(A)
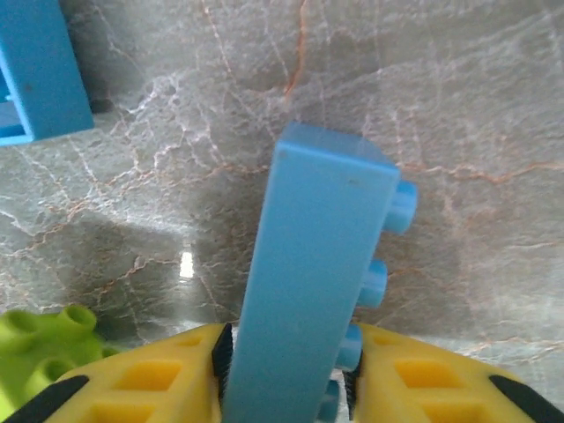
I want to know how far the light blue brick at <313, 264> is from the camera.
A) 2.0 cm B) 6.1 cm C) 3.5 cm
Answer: B) 6.1 cm
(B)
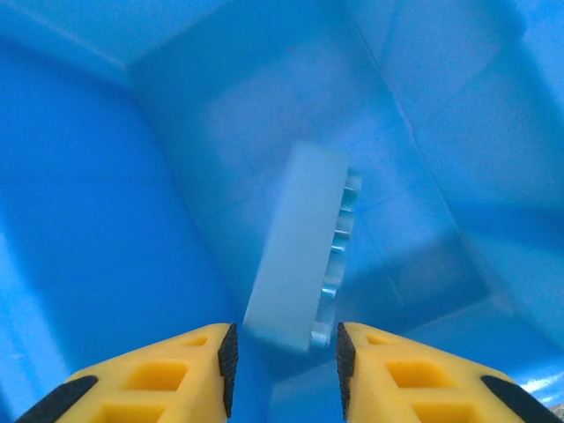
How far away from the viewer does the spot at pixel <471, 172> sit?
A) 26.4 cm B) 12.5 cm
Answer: B) 12.5 cm
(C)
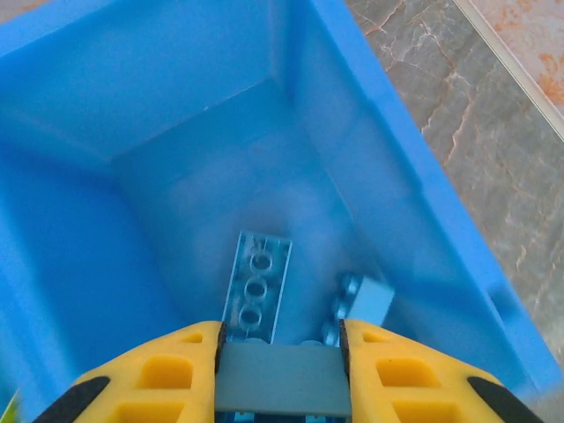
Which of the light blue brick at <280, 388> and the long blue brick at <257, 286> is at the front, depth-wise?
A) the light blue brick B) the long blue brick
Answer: A) the light blue brick
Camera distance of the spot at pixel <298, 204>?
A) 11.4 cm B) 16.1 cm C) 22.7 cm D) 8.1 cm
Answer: C) 22.7 cm
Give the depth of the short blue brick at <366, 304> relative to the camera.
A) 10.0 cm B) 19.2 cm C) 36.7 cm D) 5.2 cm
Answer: B) 19.2 cm
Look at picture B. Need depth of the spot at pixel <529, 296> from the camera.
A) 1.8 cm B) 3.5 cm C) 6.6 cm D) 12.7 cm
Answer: D) 12.7 cm
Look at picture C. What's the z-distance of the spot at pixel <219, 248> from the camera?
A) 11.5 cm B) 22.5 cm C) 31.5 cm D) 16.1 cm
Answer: B) 22.5 cm
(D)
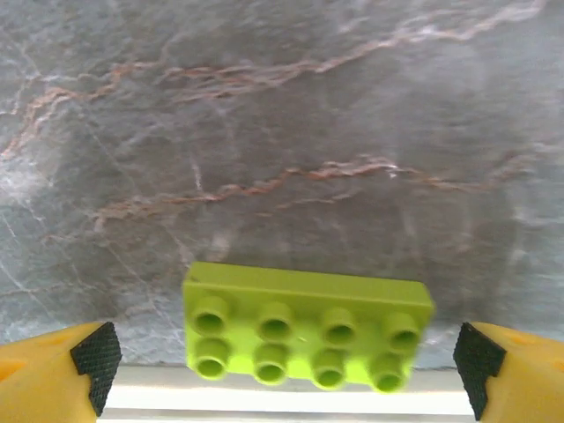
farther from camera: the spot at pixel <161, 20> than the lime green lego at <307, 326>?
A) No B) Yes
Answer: A) No
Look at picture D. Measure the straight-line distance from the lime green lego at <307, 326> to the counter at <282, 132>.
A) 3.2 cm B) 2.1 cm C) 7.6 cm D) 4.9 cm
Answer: D) 4.9 cm
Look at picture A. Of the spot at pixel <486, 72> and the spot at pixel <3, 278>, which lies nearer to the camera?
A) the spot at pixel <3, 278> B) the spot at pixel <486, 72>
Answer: B) the spot at pixel <486, 72>
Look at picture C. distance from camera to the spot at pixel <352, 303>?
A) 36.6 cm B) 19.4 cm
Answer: B) 19.4 cm
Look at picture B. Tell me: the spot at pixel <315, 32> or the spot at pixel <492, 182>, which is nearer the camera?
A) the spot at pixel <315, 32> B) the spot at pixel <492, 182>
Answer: B) the spot at pixel <492, 182>
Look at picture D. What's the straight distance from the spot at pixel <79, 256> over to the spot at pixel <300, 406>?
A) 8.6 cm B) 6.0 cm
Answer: A) 8.6 cm
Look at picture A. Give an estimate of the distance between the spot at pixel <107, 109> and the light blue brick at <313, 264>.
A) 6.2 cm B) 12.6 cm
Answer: A) 6.2 cm
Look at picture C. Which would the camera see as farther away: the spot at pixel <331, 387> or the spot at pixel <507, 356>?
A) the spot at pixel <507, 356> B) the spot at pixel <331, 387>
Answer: A) the spot at pixel <507, 356>
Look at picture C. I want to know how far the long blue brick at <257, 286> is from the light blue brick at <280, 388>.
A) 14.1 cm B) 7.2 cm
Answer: A) 14.1 cm
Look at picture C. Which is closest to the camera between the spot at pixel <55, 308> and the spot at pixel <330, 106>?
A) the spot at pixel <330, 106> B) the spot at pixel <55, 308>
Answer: B) the spot at pixel <55, 308>
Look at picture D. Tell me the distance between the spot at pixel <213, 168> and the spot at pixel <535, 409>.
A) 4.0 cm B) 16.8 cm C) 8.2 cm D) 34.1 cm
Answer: C) 8.2 cm
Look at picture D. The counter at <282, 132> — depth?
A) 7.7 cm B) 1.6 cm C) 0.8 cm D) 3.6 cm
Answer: A) 7.7 cm
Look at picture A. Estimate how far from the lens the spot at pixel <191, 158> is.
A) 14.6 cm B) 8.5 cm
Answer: B) 8.5 cm
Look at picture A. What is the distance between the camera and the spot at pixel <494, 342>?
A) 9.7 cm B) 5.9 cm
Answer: A) 9.7 cm
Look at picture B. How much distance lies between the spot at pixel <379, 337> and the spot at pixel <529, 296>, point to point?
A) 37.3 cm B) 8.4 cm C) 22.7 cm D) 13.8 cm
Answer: B) 8.4 cm
